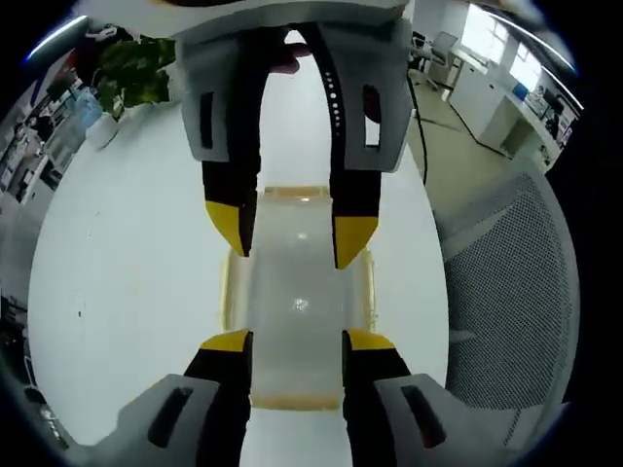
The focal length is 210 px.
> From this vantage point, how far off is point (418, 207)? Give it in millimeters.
257
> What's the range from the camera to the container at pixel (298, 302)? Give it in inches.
8.3
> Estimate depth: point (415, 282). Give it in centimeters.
21.6
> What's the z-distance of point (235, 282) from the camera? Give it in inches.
8.6
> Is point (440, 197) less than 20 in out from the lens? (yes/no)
no
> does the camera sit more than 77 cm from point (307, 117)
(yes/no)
no
